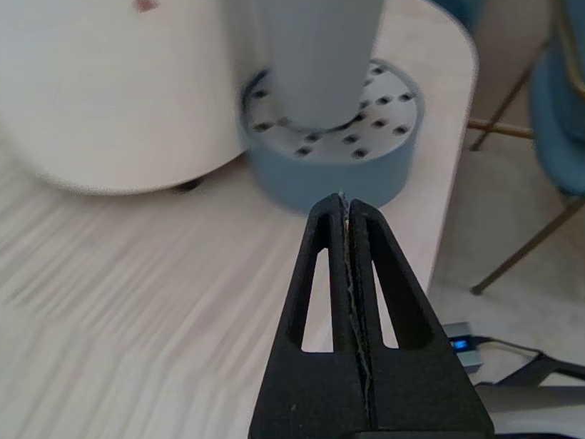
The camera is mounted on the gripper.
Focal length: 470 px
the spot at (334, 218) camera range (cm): 11.0
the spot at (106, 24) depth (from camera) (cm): 22.4
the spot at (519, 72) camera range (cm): 128.7
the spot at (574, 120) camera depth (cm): 78.4
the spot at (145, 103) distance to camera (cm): 26.2
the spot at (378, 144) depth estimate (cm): 28.6
